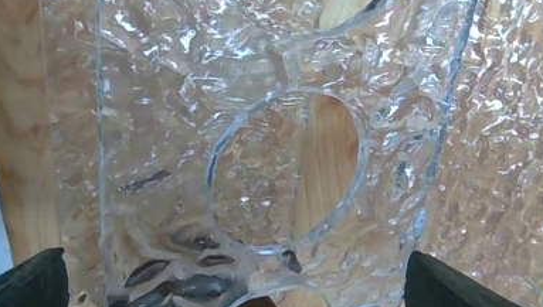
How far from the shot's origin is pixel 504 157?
21.1 centimetres

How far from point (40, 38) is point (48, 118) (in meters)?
0.02

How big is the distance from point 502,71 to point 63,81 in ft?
0.44

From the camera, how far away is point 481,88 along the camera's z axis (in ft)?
0.65

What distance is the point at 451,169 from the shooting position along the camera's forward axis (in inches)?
8.27

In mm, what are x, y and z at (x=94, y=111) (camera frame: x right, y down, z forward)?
(-53, -13, 183)

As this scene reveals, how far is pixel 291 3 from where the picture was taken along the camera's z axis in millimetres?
179

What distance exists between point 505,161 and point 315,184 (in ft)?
0.22

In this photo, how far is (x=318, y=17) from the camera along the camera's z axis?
0.18 m

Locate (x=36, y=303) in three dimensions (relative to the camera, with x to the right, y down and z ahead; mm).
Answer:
(-48, 31, 121)

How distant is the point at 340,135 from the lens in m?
0.20

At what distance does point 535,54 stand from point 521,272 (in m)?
0.09

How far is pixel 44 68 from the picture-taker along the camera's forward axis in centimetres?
17.5

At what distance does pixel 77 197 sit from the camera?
0.636ft

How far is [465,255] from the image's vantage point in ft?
0.74

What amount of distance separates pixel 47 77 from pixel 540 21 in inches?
5.85

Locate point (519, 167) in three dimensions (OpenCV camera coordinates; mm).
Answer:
(85, 5, 214)
